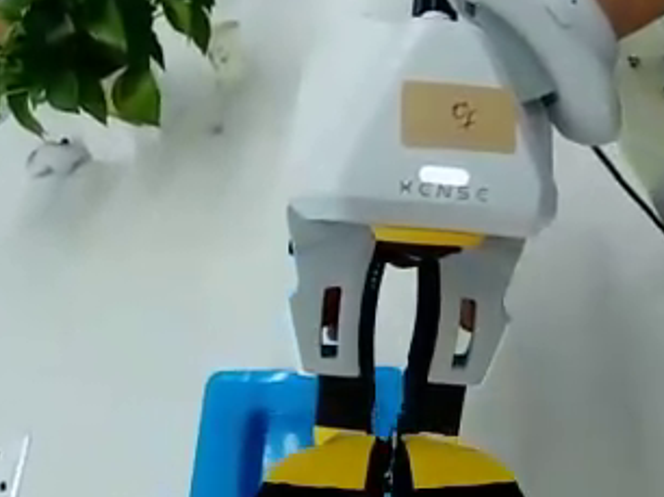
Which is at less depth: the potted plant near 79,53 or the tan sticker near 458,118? the tan sticker
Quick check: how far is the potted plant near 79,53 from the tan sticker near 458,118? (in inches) about 18.9 inches
